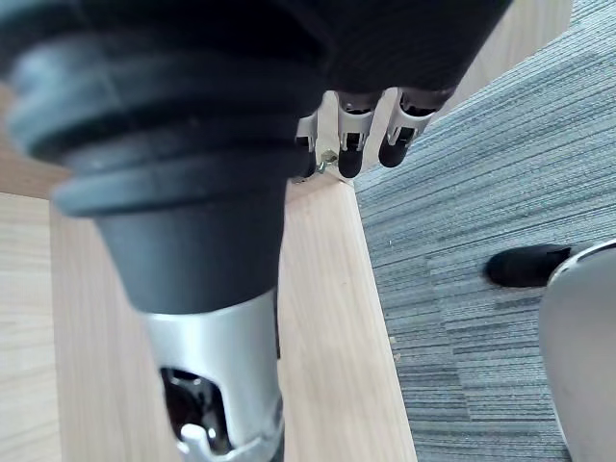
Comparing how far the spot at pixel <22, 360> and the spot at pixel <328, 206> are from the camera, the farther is the spot at pixel <328, 206>.
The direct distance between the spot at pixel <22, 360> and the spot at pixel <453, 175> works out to 0.78 meters.
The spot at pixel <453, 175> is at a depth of 0.58 meters.
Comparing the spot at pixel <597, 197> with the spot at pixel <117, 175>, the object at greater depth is the spot at pixel <597, 197>.
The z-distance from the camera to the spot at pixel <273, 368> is 0.07 meters.
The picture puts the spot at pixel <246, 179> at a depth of 0.05 meters.
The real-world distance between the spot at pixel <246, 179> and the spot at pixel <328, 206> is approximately 0.54 meters.
